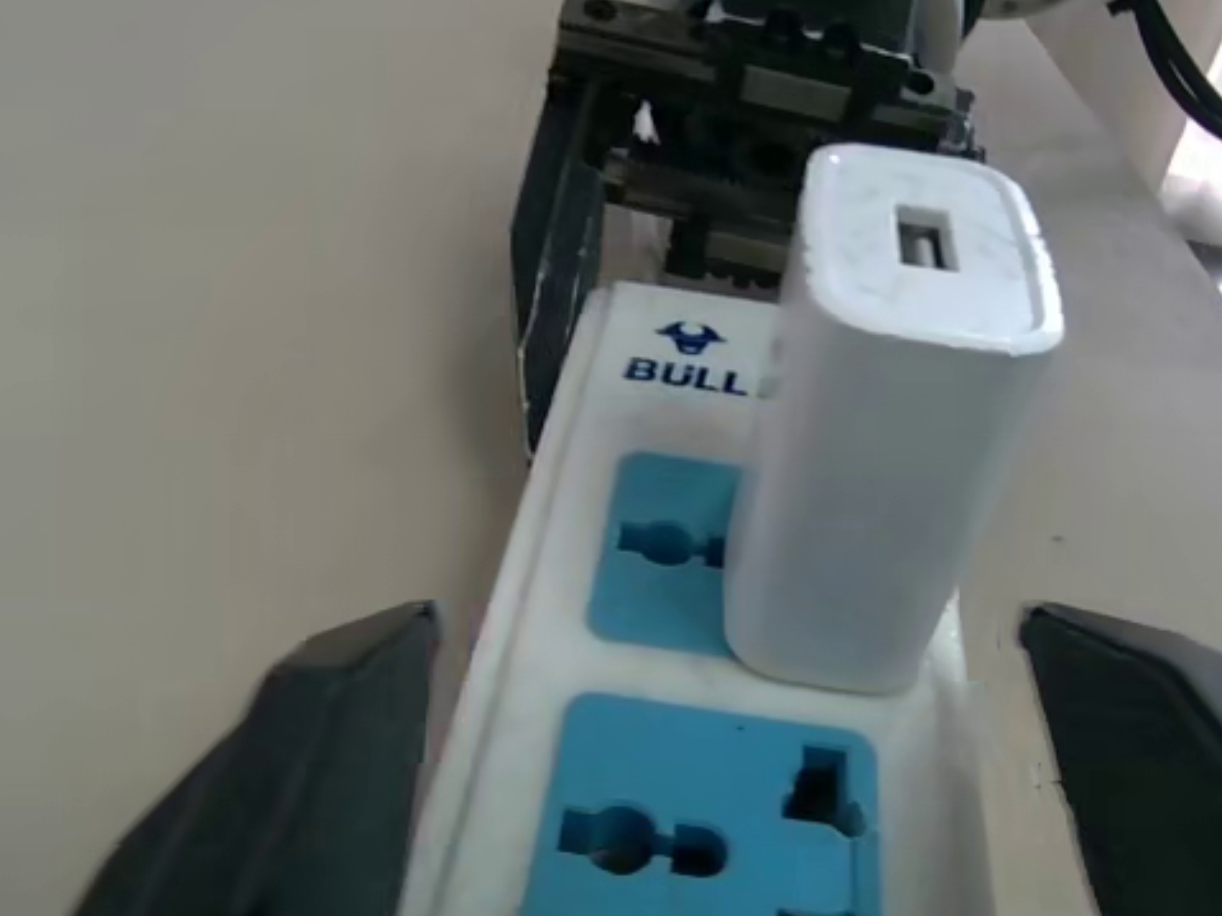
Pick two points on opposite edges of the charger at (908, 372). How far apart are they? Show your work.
Physical span ~ 5.5 cm
Opposite edges: (843, 691), (953, 158)
Span in the image = sqrt((953 - 843)**2 + (691 - 158)**2) = 544 px
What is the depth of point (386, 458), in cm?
17.2
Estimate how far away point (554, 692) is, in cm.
10.2
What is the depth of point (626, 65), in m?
0.17
